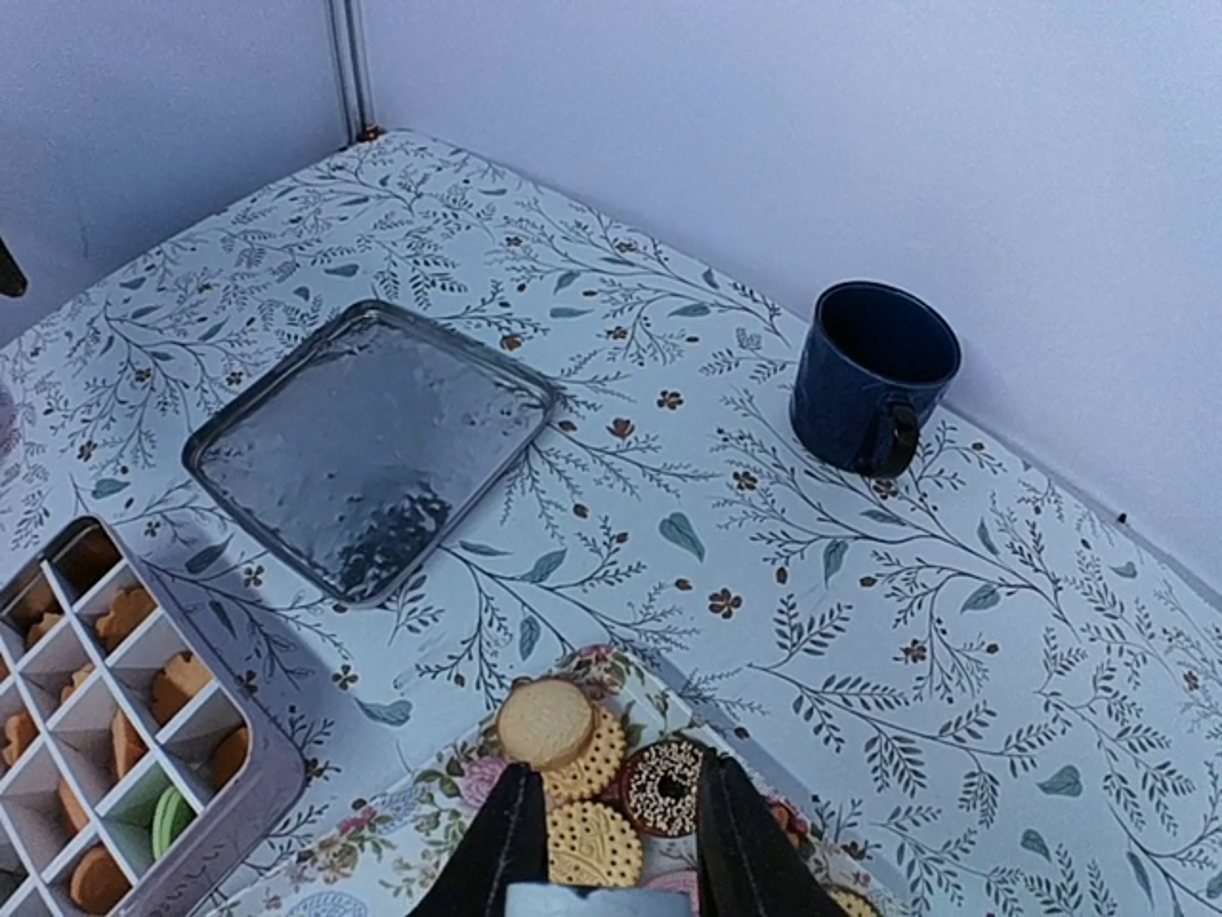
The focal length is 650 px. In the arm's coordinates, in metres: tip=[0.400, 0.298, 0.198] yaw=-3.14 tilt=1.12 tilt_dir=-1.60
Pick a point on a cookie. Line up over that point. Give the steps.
Cookie: at (592, 841)
Where the gripper would land: (596, 858)
Gap right in the image ≈ -0.001 m
Gap up in the image ≈ 0.007 m
Image right, in the arm's axes = (cos(yaw), sin(yaw)) = (cos(-3.14), sin(-3.14)) = (-1.000, -0.002)
Image up, in the arm's axes = (-sin(yaw), cos(yaw)) = (0.002, -1.000)
Move = gap right · image right + gap up · image up = -0.001 · (-1.000, -0.002) + 0.007 · (0.002, -1.000) = (0.001, -0.007) m
Target = tip + move = (0.400, 0.298) + (0.001, -0.007) = (0.401, 0.291) m
Distance to move = √(0.001² + (-0.007)²) = 0.007 m
Lined up before the move (within 0.02 m)? 0.007 < 0.02, so yes
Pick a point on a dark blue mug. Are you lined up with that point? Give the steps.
Dark blue mug: at (881, 354)
Where the gripper would land: (596, 858)
Gap right in the image ≈ 0.177 m
Gap up in the image ≈ 0.270 m
Image right, in the arm's axes = (cos(yaw), sin(yaw)) = (cos(-3.14), sin(-3.14)) = (-1.000, -0.002)
Image up, in the arm's axes = (-sin(yaw), cos(yaw)) = (0.002, -1.000)
Move = gap right · image right + gap up · image up = 0.177 · (-1.000, -0.002) + 0.270 · (0.002, -1.000) = (-0.176, -0.270) m
Target = tip + move = (0.400, 0.298) + (-0.176, -0.270) = (0.224, 0.028) m
Distance to move = √((-0.176)² + (-0.270)²) = 0.322 m
Lined up (within 0.02 m)? 0.322 ≥ 0.02, so no
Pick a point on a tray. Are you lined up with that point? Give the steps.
Tray: at (363, 447)
Where the gripper would land: (596, 858)
Gap right in the image ≈ -0.140 m
Gap up in the image ≈ 0.220 m
Image right, in the arm's axes = (cos(yaw), sin(yaw)) = (cos(-3.14), sin(-3.14)) = (-1.000, -0.002)
Image up, in the arm's axes = (-sin(yaw), cos(yaw)) = (0.002, -1.000)
Move = gap right · image right + gap up · image up = -0.140 · (-1.000, -0.002) + 0.220 · (0.002, -1.000) = (0.140, -0.220) m
Target = tip + move = (0.400, 0.298) + (0.140, -0.220) = (0.540, 0.078) m
Distance to move = √(0.140² + (-0.220)²) = 0.261 m
Lined up (within 0.02 m)? 0.261 ≥ 0.02, so no
